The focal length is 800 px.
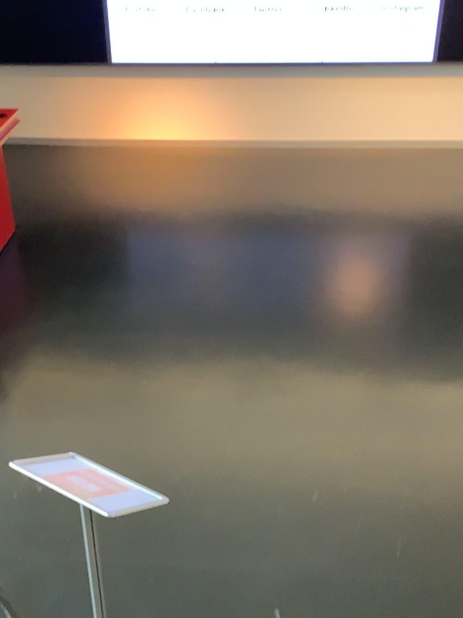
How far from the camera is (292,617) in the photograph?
3.32 meters

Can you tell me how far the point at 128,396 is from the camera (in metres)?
4.71

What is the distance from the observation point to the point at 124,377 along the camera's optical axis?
4912 millimetres

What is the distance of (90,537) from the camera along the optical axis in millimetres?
2802

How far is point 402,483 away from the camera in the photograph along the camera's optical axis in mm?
4048

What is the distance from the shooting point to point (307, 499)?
395 centimetres

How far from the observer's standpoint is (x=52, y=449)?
13.8 ft

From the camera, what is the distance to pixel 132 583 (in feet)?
11.4

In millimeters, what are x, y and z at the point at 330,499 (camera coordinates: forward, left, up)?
(3952, -488, -940)

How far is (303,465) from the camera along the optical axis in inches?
164
